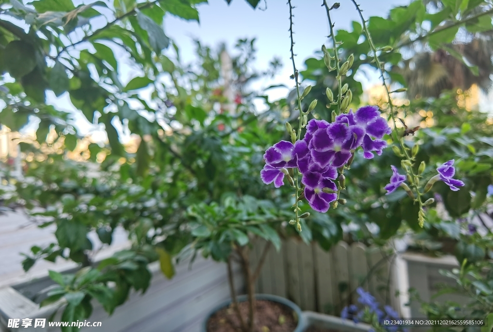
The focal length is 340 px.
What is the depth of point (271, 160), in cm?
20.7
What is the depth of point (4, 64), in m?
0.277
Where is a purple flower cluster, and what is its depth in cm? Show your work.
Position in the image: (326, 152)
Edge pixels: (266, 183), (383, 118)
Apparent size = sqrt((383 - 266)^2 + (183 - 118)^2) = 134 px
True size ≈ 8.0 cm
Distance from the camera = focal length * true size / apparent size = 340 * 8.0 / 134 = 20.3 cm
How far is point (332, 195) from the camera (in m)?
0.209
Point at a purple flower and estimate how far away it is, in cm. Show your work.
Position in the image: (320, 195)
Edge pixels: (312, 208), (330, 180)
Apparent size = sqrt((330 - 312)^2 + (208 - 180)^2) = 33 px
True size ≈ 2.0 cm
Distance from the camera = focal length * true size / apparent size = 340 * 2.0 / 33 = 20.6 cm
